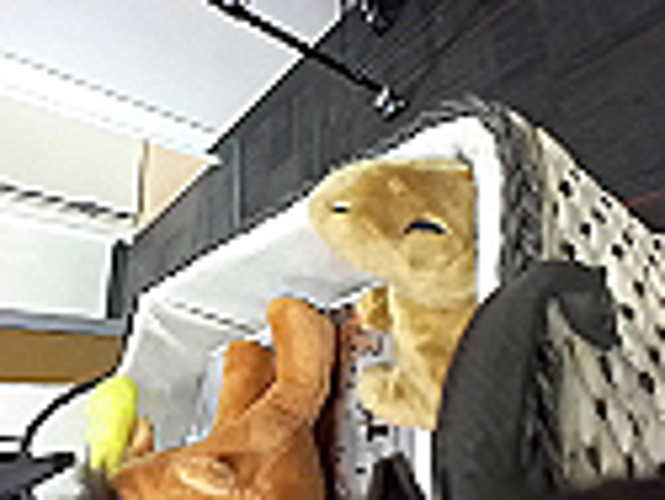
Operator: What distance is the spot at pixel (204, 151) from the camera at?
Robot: It's roughly 2.427 meters from the lens.
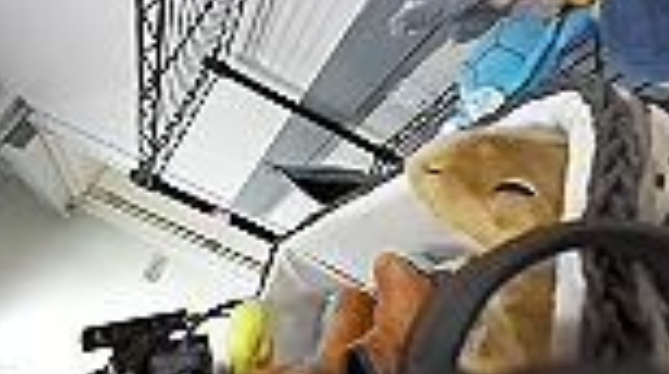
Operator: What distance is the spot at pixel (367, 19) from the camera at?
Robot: It's roughly 0.657 meters from the lens.
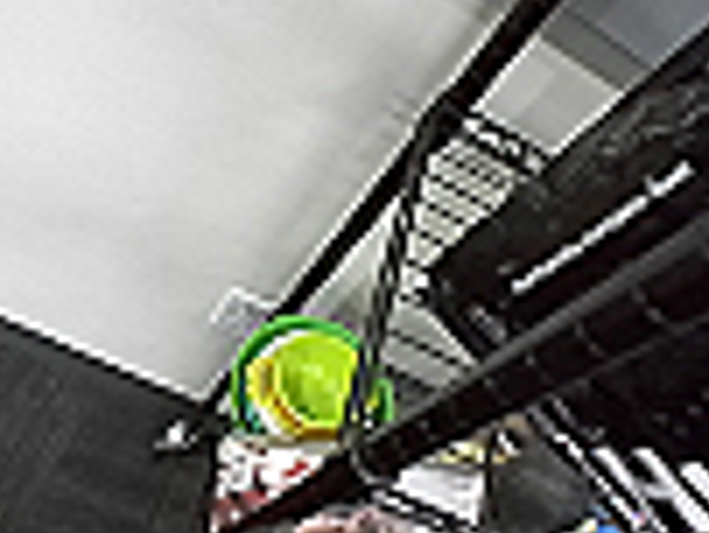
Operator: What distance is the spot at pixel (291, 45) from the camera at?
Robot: It's roughly 0.599 meters from the lens.
